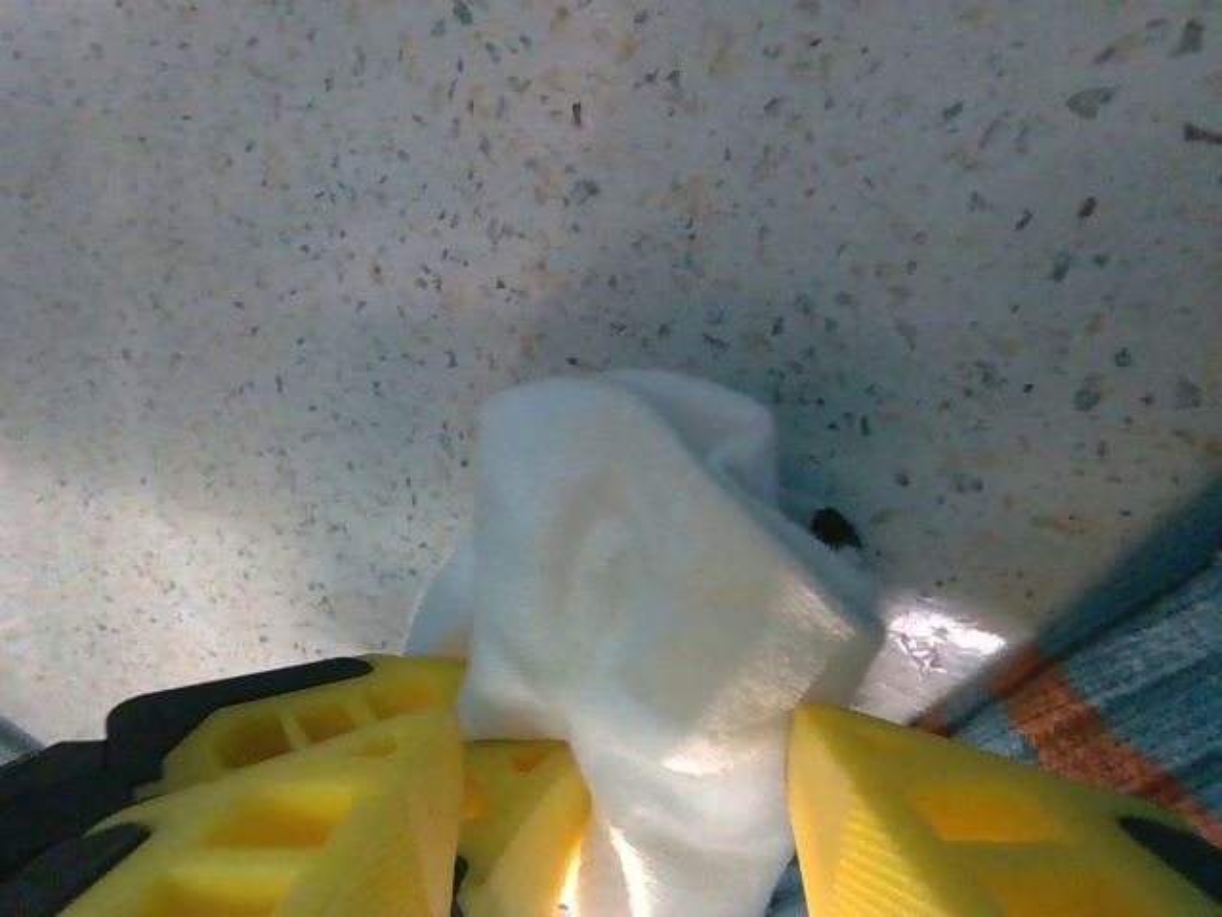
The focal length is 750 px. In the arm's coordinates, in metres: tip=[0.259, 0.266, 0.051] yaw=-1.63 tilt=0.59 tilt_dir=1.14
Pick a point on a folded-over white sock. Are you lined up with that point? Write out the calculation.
Folded-over white sock: at (642, 616)
Spot straight below the gripper: (651, 717)
Gap right in the picture ≈ -0.003 m
Gap up in the picture ≈ 0.013 m
Picture right, in the arm's axes = (cos(yaw), sin(yaw)) = (cos(-1.63), sin(-1.63)) = (-0.059, -0.998)
Picture up, in the arm's axes = (-sin(yaw), cos(yaw)) = (0.998, -0.059)
Move = gap right * picture right + gap up * picture up = -0.003 * (-0.059, -0.998) + 0.013 * (0.998, -0.059) = (0.013, 0.002) m
New position = tip + move = (0.259, 0.266) + (0.013, 0.002) = (0.272, 0.268) m
Length of the move = sqrt(0.013^2 + 0.002^2) = 0.013 m
Lined up (within 0.02 m)? 0.013 < 0.02, so yes
